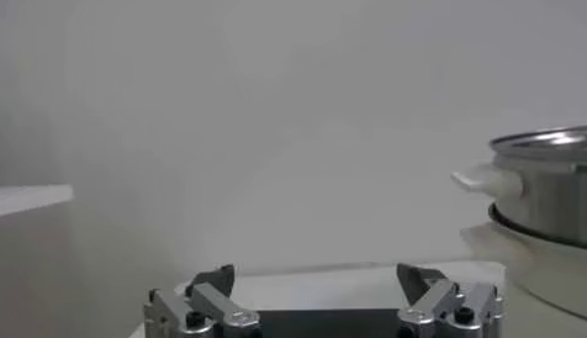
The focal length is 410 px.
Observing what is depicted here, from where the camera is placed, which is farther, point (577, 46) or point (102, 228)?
point (102, 228)

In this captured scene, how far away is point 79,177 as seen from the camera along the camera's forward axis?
2.370ft

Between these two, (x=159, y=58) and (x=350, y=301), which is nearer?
(x=350, y=301)

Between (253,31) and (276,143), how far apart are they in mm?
186

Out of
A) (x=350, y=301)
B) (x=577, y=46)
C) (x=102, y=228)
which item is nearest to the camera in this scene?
(x=350, y=301)

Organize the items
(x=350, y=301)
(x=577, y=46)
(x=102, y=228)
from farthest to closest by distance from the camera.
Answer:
(x=102, y=228)
(x=577, y=46)
(x=350, y=301)

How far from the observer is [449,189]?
0.669 m

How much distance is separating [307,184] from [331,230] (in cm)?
8.9

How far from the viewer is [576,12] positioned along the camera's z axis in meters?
0.618

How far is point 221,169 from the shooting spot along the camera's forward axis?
2.295 ft

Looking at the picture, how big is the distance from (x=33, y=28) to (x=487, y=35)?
29.65 inches

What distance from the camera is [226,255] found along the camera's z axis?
0.719 m

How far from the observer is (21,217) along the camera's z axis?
2.432 feet

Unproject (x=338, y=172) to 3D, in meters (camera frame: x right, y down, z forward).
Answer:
(0.076, 0.005, 0.682)

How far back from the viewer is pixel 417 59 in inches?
25.47

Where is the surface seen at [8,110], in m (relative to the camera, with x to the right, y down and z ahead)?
(-0.506, -0.104, 0.717)

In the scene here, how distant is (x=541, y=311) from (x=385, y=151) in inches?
14.89

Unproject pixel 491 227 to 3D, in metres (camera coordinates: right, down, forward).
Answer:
(0.182, 0.054, 0.369)

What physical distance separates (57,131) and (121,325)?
373 millimetres

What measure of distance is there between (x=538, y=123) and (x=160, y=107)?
0.622 m

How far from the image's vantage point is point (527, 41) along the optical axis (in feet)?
2.063

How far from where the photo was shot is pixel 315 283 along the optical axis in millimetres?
647

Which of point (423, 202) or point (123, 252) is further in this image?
point (123, 252)
